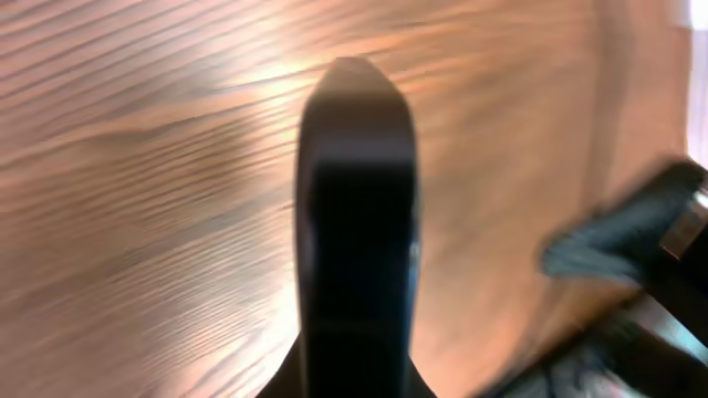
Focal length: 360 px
I need to know which of the point at <642, 64> and the point at <647, 251> is farther from the camera. The point at <642, 64>
Relative to the camera, is the point at <403, 60> nearer than the point at <160, 167>? No
Could you estimate how far the point at <259, 323> is from the camera? 258 mm
Is the point at <102, 160> nearer to the camera than the point at <290, 376>, or the other way round? The point at <290, 376>
